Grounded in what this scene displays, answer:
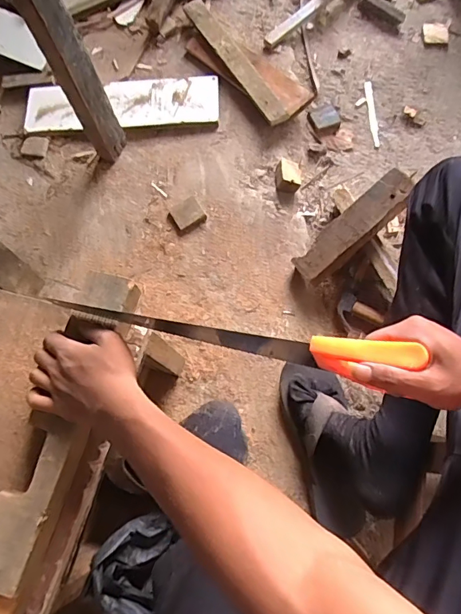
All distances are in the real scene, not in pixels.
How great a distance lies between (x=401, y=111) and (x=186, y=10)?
0.538 meters

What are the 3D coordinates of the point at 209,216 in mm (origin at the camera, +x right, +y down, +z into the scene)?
(-37, -177, 846)

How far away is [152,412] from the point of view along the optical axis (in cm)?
41.6

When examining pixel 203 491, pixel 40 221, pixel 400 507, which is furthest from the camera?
pixel 40 221

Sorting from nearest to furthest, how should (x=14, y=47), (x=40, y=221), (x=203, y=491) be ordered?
(x=203, y=491) → (x=40, y=221) → (x=14, y=47)

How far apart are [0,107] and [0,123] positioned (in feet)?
0.130

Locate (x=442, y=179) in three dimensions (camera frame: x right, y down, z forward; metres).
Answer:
(0.291, -0.175, 0.571)

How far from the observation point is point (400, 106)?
3.034 feet

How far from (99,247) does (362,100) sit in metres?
0.646

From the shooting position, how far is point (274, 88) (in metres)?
0.893

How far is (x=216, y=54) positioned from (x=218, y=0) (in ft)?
0.636

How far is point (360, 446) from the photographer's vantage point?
1.951 ft

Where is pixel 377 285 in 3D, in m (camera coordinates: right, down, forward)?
(0.279, -0.041, 0.807)

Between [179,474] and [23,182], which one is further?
[23,182]

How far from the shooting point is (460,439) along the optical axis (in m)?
0.426

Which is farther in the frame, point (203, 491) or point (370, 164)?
point (370, 164)

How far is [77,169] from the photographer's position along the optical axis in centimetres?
91.3

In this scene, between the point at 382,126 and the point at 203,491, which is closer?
the point at 203,491

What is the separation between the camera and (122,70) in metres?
0.986

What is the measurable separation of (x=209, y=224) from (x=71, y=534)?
545mm

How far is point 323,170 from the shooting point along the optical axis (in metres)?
0.904

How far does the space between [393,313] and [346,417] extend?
0.167 meters

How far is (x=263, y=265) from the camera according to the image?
802 millimetres
